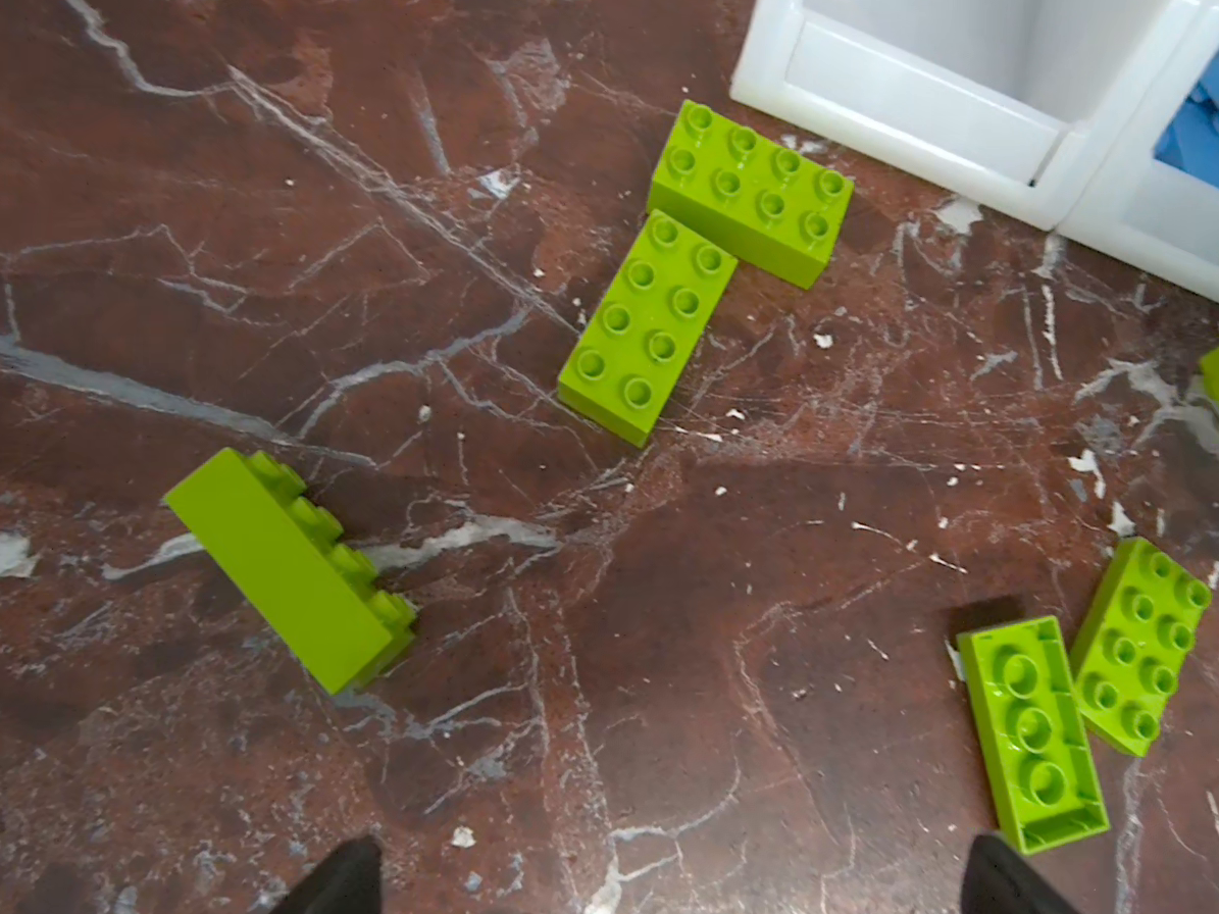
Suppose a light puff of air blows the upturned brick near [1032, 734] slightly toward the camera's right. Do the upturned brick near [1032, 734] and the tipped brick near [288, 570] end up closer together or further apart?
Further apart
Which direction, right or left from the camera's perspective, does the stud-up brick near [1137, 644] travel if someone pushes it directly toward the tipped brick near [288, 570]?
Left
